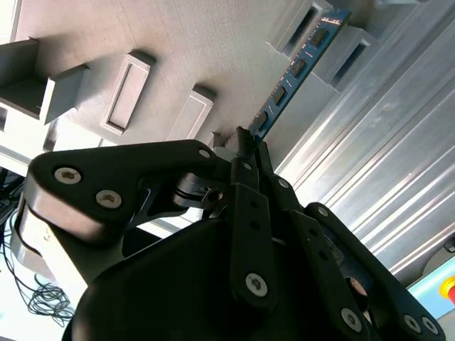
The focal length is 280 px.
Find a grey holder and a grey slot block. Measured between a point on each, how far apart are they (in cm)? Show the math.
Grey holder: at (32, 101), depth ≈ 18.3 cm
Grey slot block: at (136, 67), depth ≈ 18.4 cm
Difference in the image plane ≈ 7.2 cm
Depth difference = 18.4 - 18.3 = 0.1 cm
Straight-line distance = sqrt(difference in the image plane^2 + depth difference^2) = sqrt(7.2^2 + 0.1^2) = 7.2 cm
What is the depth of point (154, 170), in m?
0.095
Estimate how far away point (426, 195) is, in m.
0.252
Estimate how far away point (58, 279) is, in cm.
7.5
